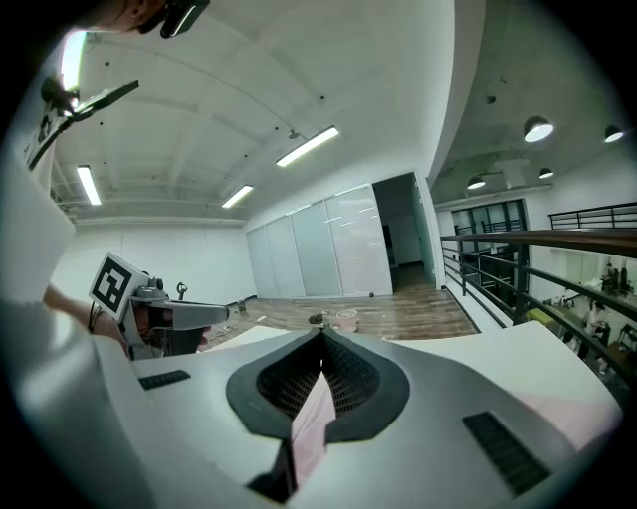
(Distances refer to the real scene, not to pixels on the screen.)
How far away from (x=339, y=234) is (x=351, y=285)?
1158 millimetres

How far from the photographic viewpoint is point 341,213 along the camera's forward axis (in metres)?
3.17

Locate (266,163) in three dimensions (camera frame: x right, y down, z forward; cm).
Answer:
(-124.9, -213.9, 307.8)

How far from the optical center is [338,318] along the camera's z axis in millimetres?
1889

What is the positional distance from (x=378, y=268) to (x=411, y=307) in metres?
1.04

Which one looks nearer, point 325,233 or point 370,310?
point 370,310

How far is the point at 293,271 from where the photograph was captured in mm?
3941

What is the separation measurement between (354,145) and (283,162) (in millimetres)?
1577

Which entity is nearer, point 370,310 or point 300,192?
point 370,310

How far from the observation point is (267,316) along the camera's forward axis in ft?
9.48

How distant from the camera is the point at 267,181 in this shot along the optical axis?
3832 mm

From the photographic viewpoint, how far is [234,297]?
4.21 metres

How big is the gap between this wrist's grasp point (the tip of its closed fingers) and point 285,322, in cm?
269.8

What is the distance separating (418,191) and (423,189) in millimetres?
123

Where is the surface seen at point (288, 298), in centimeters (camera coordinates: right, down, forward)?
(-89.4, 121.6, 408.9)

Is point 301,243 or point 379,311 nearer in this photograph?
point 379,311

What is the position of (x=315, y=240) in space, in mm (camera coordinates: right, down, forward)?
(-119, -363, 3535)

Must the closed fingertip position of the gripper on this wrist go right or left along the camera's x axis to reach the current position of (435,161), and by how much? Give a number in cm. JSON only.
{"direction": "right", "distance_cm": 164.0}

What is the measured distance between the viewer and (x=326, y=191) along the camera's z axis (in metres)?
3.23

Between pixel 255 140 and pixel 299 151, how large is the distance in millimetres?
1342

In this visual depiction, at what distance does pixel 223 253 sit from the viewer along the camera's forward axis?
421.4 centimetres

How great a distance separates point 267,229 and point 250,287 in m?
2.05

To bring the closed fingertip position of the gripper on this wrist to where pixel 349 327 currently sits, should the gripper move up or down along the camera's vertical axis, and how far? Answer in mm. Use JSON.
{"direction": "down", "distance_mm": 881}

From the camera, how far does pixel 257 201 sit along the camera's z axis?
14.402 feet

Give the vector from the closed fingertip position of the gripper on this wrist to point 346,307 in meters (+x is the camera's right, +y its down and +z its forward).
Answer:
(0.500, 0.912, 2.567)
